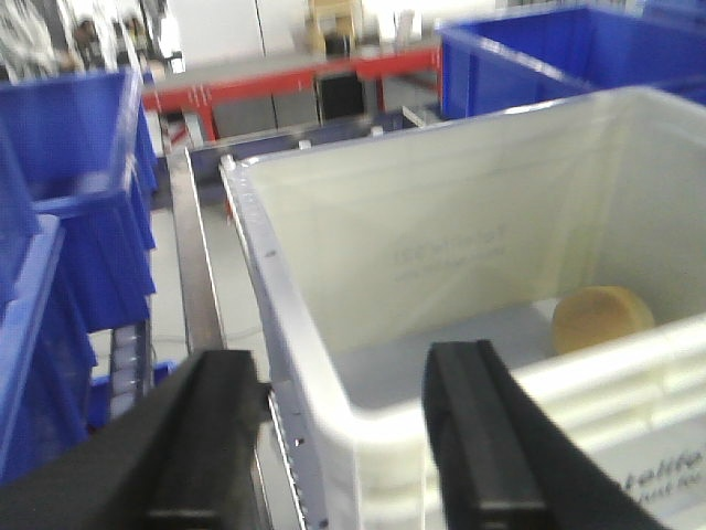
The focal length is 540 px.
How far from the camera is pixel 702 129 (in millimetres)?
445

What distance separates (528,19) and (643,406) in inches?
37.68

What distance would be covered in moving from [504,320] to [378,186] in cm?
20.6

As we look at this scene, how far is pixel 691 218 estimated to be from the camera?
46.7 cm

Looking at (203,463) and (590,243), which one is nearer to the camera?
(203,463)

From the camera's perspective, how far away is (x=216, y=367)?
10.7cm

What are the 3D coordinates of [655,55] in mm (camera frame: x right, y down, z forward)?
(542, -317, 942)

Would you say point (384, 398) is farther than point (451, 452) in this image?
Yes

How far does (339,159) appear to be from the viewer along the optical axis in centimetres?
43.2

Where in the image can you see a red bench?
(288, 72)

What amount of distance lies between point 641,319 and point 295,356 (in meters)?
0.36

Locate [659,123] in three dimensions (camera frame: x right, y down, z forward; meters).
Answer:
(0.282, -0.103, 0.484)

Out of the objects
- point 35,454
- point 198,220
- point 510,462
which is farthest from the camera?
point 198,220

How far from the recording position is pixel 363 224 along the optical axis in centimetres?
46.6

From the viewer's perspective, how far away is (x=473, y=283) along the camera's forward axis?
1.753 ft

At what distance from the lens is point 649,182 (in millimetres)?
501

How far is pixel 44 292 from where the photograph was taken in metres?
0.40

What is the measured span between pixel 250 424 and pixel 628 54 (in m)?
1.12
